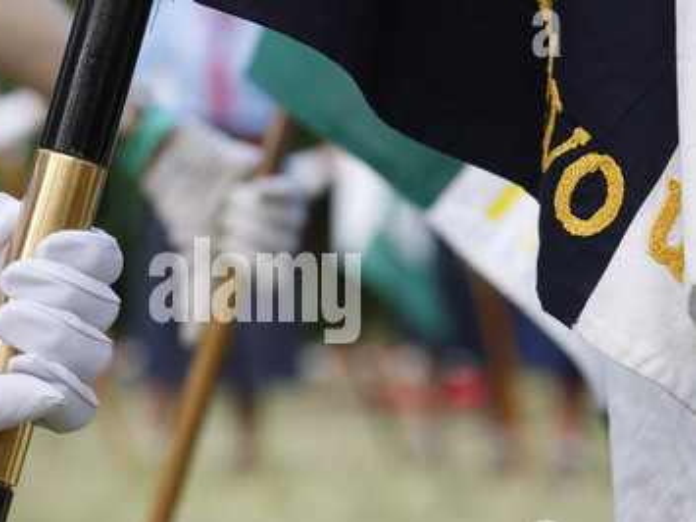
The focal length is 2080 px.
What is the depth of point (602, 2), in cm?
117.4
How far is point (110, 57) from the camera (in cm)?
115.4
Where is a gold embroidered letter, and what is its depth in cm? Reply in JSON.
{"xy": [663, 234], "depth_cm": 115.9}
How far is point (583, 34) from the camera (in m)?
1.18
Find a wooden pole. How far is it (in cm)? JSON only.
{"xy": [198, 389], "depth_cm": 176.4}
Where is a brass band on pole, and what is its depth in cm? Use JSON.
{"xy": [38, 220], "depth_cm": 115.1}
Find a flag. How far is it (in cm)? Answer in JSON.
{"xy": [422, 189], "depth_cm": 168.1}
